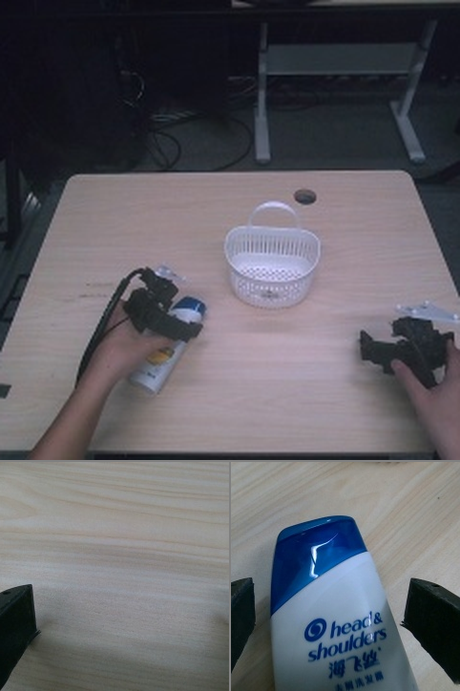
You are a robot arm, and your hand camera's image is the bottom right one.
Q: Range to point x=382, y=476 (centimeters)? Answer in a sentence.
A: The camera is separated from point x=382, y=476 by 14.9cm.
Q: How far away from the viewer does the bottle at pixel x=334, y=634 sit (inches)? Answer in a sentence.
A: Measured from the camera, the bottle at pixel x=334, y=634 is 3.2in away.
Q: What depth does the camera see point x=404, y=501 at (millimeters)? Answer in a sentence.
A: The camera sees point x=404, y=501 at a depth of 149mm.
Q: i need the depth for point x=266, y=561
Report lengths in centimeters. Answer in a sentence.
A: From the viewpoint of this photo, point x=266, y=561 is 11.6cm away.
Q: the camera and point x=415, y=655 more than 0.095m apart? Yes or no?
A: yes
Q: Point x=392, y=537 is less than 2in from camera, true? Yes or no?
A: no
